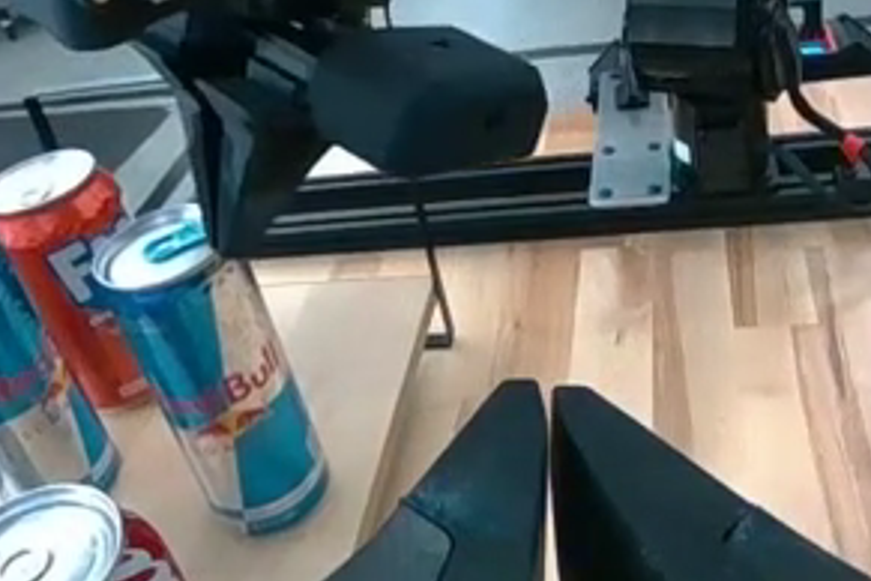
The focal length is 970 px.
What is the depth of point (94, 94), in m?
3.304
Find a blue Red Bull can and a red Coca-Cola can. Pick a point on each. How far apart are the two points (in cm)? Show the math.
Blue Red Bull can: pixel (187, 300), depth ~ 34.3 cm
Red Coca-Cola can: pixel (61, 561), depth ~ 25.1 cm
Offset across the image ~ 6.4 cm
Depth offset = 34.3 - 25.1 = 9.2 cm
Distance = sqrt(offset across the image**2 + depth offset**2) = sqrt(6.4**2 + 9.2**2) = 11.2 cm
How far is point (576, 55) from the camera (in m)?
2.892
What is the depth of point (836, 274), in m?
0.544
